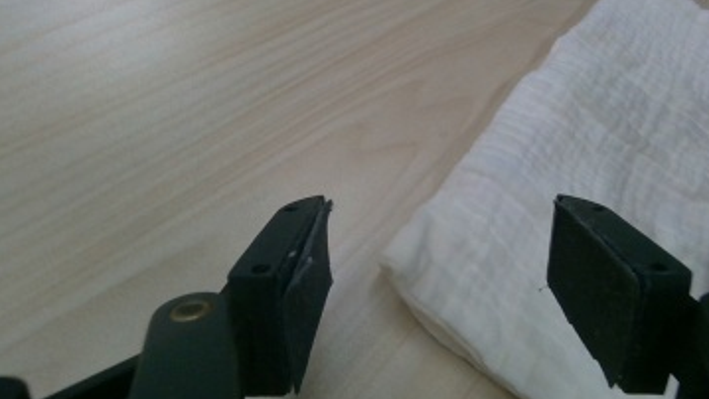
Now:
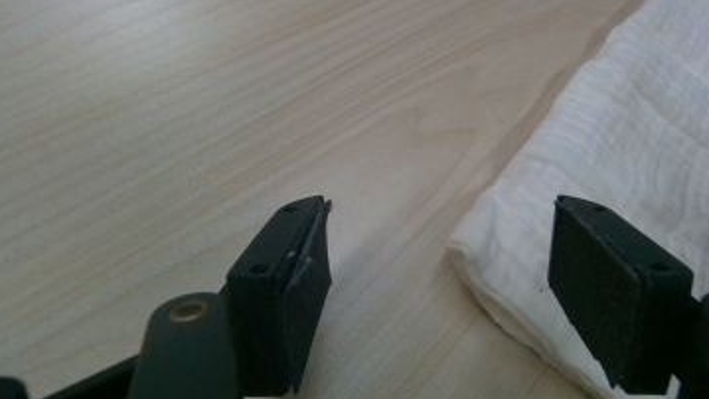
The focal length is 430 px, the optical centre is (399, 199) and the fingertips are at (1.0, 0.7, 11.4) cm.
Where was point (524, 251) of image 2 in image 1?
[455, 265]
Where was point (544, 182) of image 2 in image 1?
[478, 194]
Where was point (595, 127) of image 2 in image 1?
[532, 138]
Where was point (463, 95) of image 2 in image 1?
[407, 109]
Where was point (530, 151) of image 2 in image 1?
[467, 163]
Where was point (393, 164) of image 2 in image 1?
[335, 180]
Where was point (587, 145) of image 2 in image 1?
[522, 156]
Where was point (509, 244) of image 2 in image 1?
[440, 258]
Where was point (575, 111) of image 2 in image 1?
[514, 123]
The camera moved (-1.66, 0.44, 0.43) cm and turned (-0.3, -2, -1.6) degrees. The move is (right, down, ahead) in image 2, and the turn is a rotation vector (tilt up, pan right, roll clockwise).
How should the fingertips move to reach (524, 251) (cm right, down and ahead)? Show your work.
Same point in image 1: (455, 265)
Lens distortion: small
With the camera's turn undone = (455, 265) rotated by (0.3, 2, 1.6) degrees = (468, 265)
Parallax in x = 468 − 524 = -56 px
Pixels from centre = 468 − 399 = 69 px
Depth = (focal length × move right − pixels from centre × move ahead) / parallax = (430 × (-1.66) − 69 × 0.43) / (-56) = (-713.8 − 29.67) / (-56) = -743.47 / (-56) = 13.3 cm
Right of the camera = (x − centre x) × depth / focal length = (524 − 399) × 13.3 / 430 = 3.9 cm
Down from the camera = (y − centre y) × depth / focal length = (251 − 199) × 13.3 / 430 = 1.6 cm
From the fingertips = (right, down, depth) − fingertips = (3.9, 1.6, 13.3) − (1.0, 0.7, 11.4) = (2.9, 0.9, 1.9) cm
Between the fingers? no
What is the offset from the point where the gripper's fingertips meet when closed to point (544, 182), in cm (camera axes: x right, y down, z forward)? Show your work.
Same point in image 1: (478, 194)
Lens distortion: small
With the camera's turn undone = (478, 194) rotated by (0.3, 2, 1.6) degrees = (494, 194)
Parallax in x = 494 − 544 = -50 px
Pixels from centre = 494 − 399 = 95 px
Depth = (focal length × move right − pixels from centre × move ahead) / parallax = (430 × (-1.66) − 95 × 0.43) / (-50) = (-713.8 − 40.85) / (-50) = -754.65 / (-50) = 15.1 cm
Right of the camera = (x − centre x) × depth / focal length = (544 − 399) × 15.1 / 430 = 5.1 cm
Down from the camera = (y − centre y) × depth / focal length = (182 − 199) × 15.1 / 430 = -0.6 cm
From the fingertips = (right, down, depth) − fingertips = (5.1, -0.6, 15.1) − (1.0, 0.7, 11.4) = (4.1, -1.3, 3.7) cm
Between the fingers? no
